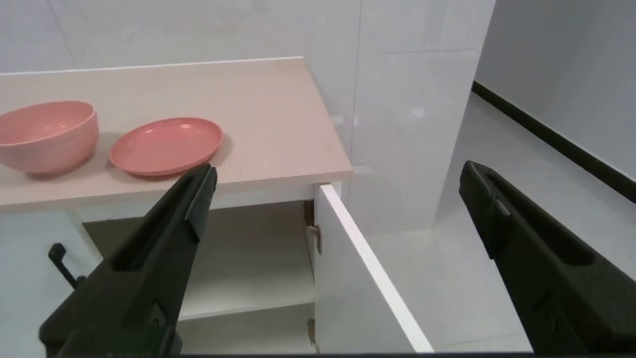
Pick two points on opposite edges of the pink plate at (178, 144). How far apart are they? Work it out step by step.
Physical size ≈ 17.0 cm
Edge pixels: (111, 156), (221, 137)
Size in pixels = √((221 − 111)² + (156 − 137)²) = 112 px
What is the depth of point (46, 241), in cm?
49.5
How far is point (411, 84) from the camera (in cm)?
107.1
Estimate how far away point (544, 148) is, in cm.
172.0
